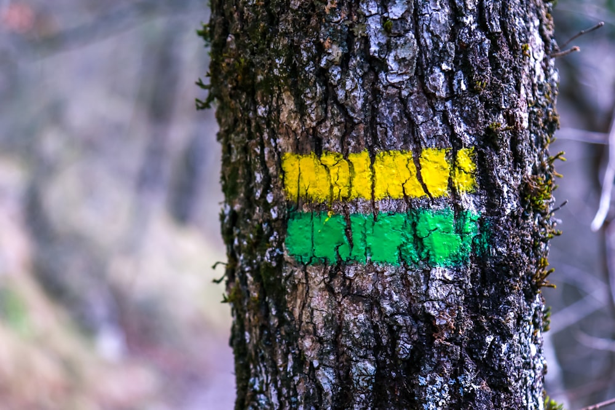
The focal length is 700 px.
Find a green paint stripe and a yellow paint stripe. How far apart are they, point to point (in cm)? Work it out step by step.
Green paint stripe: pixel (384, 238), depth ≈ 38.7 cm
Yellow paint stripe: pixel (376, 174), depth ≈ 38.5 cm
Offset across the image ≈ 3.6 cm
Depth offset = 38.7 - 38.5 = 0.2 cm
Distance = √(offset across the image² + depth offset²) = √(3.6² + 0.2²) = 3.6 cm
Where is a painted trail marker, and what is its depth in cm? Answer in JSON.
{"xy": [381, 227], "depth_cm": 38.7}
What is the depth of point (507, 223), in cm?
39.1
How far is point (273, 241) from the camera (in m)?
0.413
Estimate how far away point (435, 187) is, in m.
0.383
